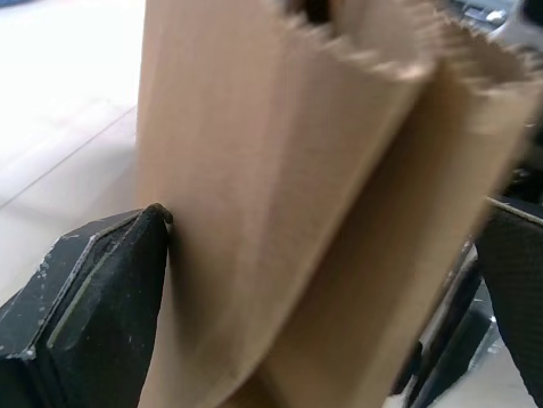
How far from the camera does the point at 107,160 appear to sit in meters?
0.258

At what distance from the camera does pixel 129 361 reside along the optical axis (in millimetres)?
71

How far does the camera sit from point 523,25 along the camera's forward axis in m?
0.132

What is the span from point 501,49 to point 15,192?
0.227 metres

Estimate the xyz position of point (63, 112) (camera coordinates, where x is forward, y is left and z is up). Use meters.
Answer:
(0.288, 0.135, 0.059)

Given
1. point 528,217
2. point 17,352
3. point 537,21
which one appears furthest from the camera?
point 537,21

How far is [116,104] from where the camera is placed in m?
0.308

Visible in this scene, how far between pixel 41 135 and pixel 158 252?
21.7 cm

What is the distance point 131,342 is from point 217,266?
0.019 meters

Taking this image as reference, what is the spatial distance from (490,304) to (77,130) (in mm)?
252

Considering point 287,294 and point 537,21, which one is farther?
point 537,21

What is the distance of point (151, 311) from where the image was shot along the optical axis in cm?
8.2

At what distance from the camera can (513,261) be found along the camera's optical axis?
0.079m

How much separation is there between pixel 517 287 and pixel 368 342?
30mm

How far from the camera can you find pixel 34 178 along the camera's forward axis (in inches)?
9.18

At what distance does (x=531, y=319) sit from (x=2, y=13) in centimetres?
46.6

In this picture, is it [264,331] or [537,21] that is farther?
[537,21]

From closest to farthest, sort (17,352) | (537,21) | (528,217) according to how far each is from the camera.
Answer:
(17,352), (528,217), (537,21)

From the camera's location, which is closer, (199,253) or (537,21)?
(199,253)

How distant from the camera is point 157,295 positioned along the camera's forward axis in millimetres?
87

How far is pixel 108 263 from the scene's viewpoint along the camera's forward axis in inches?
2.69

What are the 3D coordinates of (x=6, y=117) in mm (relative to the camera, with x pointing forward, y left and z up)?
(272, 162, 53)

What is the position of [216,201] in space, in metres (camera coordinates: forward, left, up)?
(0.080, 0.010, 0.001)
